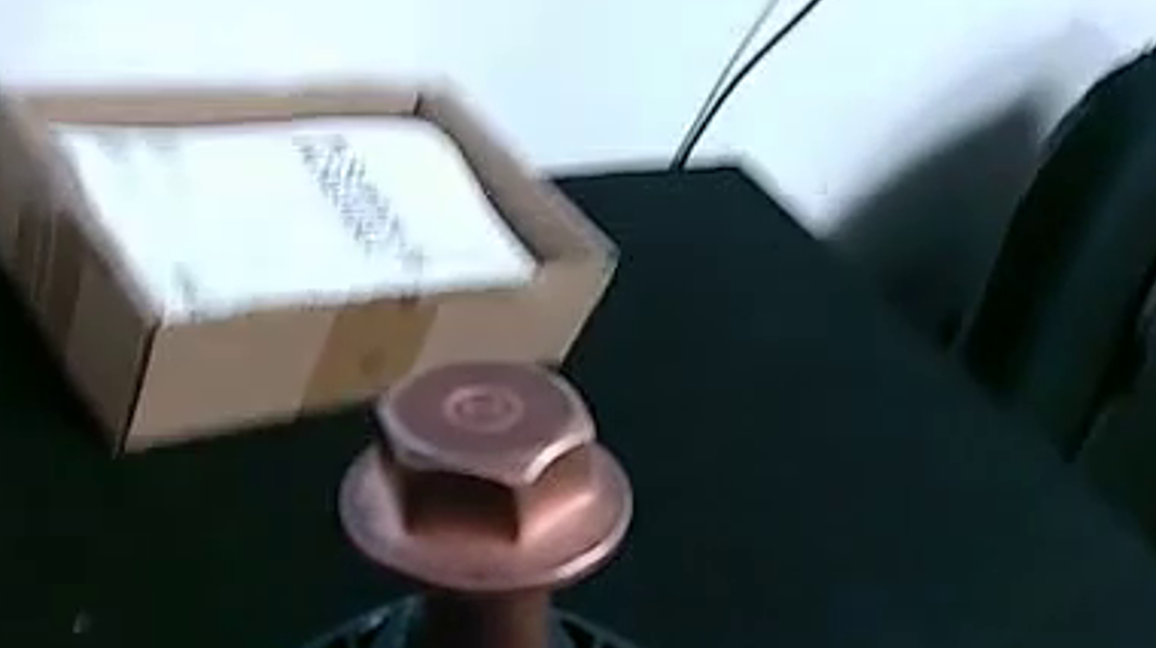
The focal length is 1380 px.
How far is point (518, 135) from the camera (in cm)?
61.5
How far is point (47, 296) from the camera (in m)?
0.405
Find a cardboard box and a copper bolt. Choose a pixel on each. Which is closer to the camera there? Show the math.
Cardboard box: pixel (156, 378), depth ≈ 38.4 cm
Copper bolt: pixel (488, 497), depth ≈ 10.2 cm
Compare the depths: 10.2 < 38.4
Closer: copper bolt
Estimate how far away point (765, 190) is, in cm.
74.4
